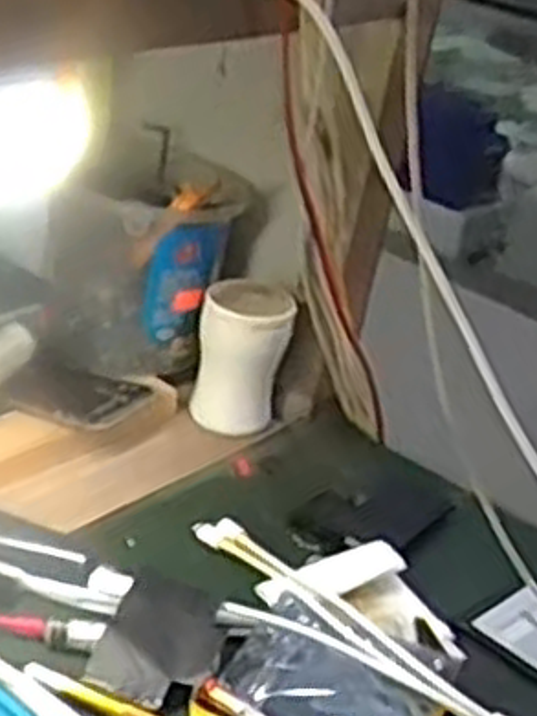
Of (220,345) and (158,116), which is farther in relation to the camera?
(158,116)

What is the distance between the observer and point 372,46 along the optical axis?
2.051 ft

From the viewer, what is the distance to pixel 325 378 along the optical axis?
726 mm

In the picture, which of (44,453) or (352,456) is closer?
(44,453)

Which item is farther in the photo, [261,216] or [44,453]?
[261,216]

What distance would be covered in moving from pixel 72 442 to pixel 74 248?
4.79 inches

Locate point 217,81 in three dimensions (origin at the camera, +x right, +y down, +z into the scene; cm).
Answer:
(-3.4, -17.3, 75.6)

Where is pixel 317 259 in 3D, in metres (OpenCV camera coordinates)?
(0.025, -0.052, 0.640)

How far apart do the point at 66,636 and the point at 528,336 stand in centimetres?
92.6

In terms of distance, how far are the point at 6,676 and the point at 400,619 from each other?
19.9 cm

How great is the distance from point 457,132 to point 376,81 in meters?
0.767

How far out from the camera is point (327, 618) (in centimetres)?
55.6

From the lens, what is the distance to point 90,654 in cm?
51.7

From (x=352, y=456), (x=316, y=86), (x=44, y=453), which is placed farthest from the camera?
(x=352, y=456)

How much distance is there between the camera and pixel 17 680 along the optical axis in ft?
1.631

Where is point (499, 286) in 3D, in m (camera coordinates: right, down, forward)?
(0.261, -0.079, 1.396)

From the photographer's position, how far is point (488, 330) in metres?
1.398

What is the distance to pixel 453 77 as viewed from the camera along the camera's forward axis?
210.5 centimetres

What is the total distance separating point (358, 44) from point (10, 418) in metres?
0.269

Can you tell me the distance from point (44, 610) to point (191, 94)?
37.5 cm

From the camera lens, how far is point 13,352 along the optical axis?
2.137ft

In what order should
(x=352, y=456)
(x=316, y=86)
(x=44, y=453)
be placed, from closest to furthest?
(x=316, y=86)
(x=44, y=453)
(x=352, y=456)

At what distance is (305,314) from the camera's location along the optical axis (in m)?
0.693
